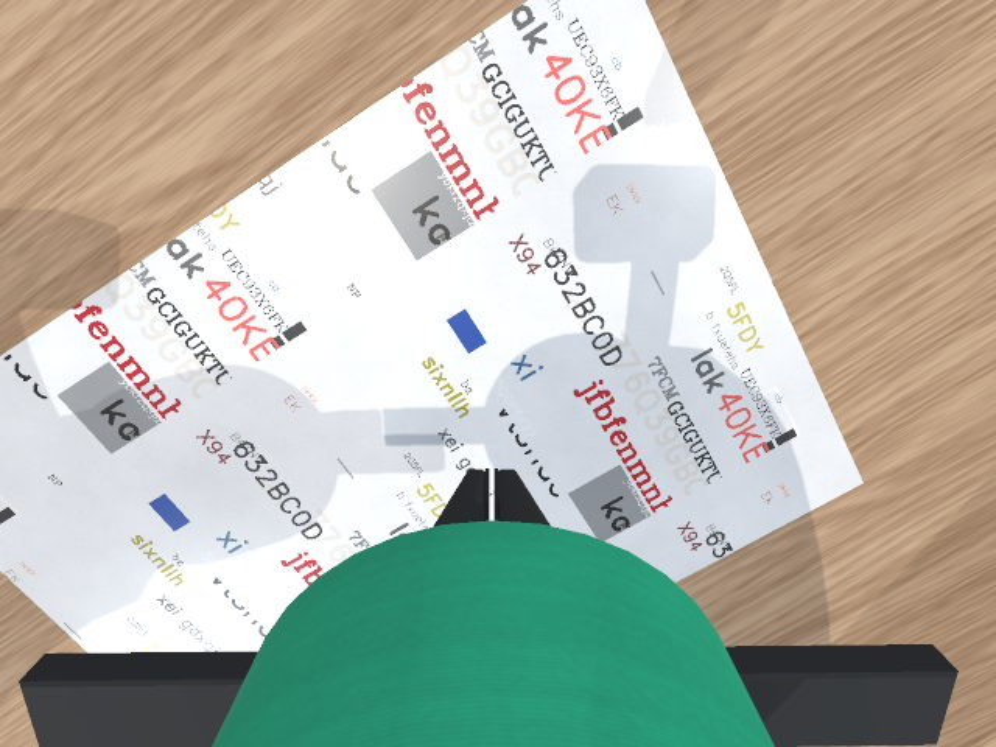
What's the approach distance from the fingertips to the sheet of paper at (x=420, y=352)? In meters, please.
The sheet of paper at (x=420, y=352) is 0.072 m ahead.

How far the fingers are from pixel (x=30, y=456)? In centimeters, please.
Pixel (x=30, y=456) is 17.8 cm away.

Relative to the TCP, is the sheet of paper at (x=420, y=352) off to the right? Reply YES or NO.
NO

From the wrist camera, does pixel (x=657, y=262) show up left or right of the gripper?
I'd say right.

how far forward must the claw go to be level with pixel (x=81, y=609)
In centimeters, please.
Around 6.6 cm forward.

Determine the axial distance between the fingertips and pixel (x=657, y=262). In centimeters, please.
7.6 cm or so.

